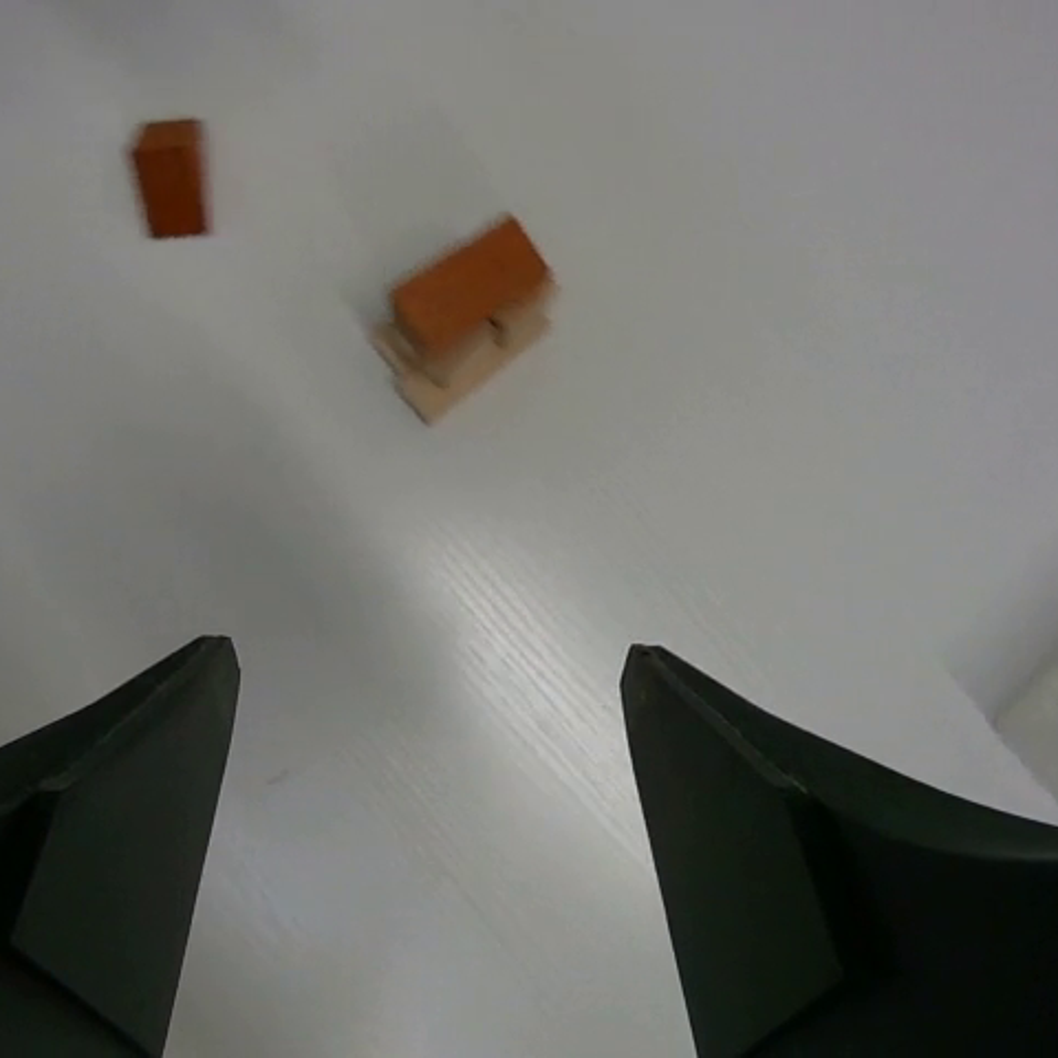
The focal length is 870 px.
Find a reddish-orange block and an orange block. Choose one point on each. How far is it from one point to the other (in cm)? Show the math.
Reddish-orange block: pixel (168, 153), depth ≈ 38.6 cm
Orange block: pixel (452, 298), depth ≈ 34.1 cm
Gap across the image ≈ 14.9 cm
Depth gap = 38.6 - 34.1 = 4.5 cm
Distance = √(gap across the image² + depth gap²) = √(14.9² + 4.5²) = 15.6 cm
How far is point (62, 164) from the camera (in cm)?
41.1
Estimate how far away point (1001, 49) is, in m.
0.436
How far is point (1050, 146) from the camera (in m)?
0.434
